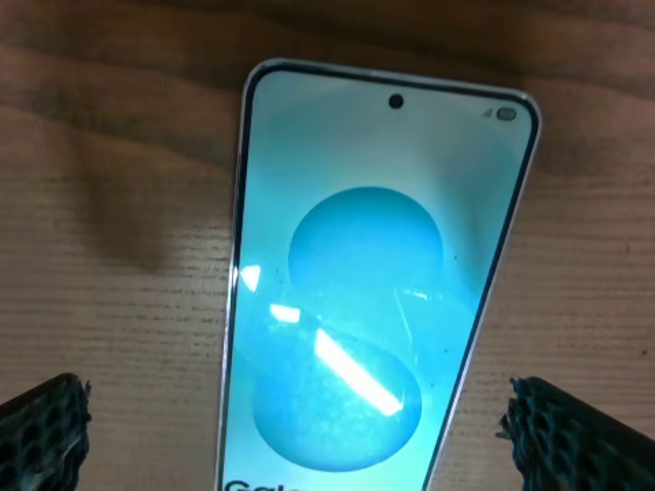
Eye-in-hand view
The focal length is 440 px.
Query: Where along the depth axis is the spot at pixel (126, 368), counting from the camera?
Result: 5.3in
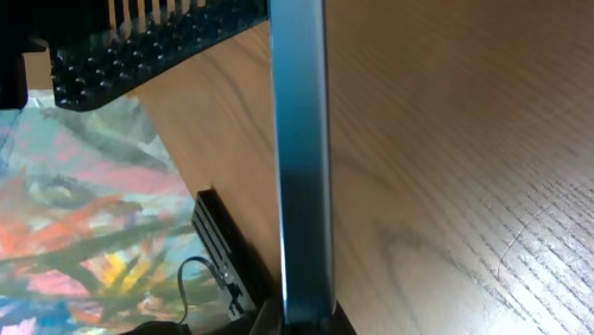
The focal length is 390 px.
Query: Where along the depth axis is the spot at pixel (317, 80), counting from the camera?
Result: 2.9in
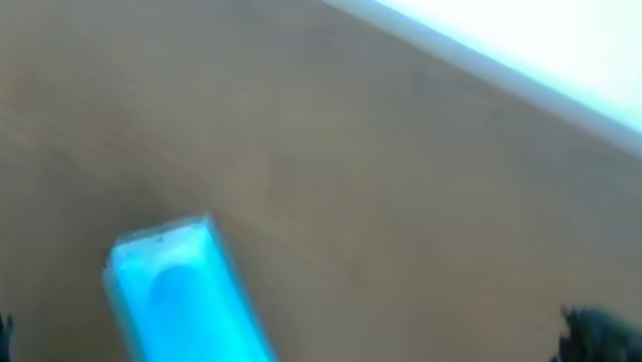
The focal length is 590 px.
Query: Where along the depth axis is the spot at pixel (550, 128), counting from the camera?
Result: 25.6in
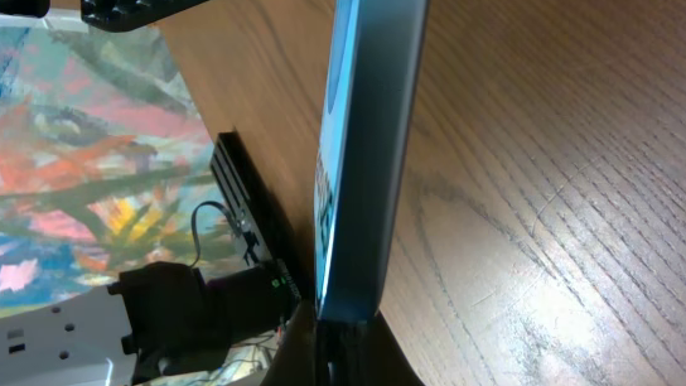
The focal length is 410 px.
Query: Where along the depth axis is the spot at pixel (579, 59), counting from the camera?
Result: 7.4in
